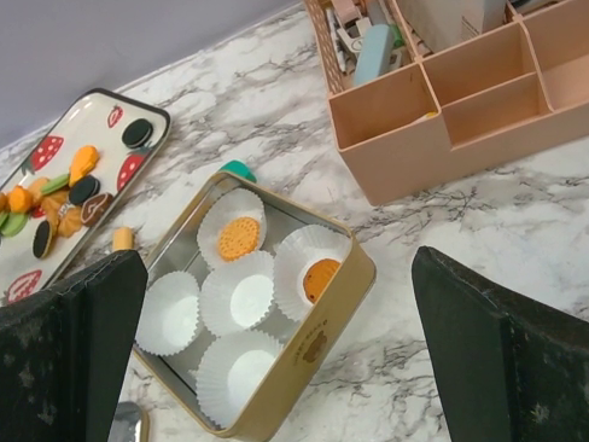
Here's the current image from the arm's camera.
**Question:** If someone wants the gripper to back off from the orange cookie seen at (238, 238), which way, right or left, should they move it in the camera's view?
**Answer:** Right.

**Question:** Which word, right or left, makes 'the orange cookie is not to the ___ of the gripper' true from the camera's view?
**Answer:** Right.

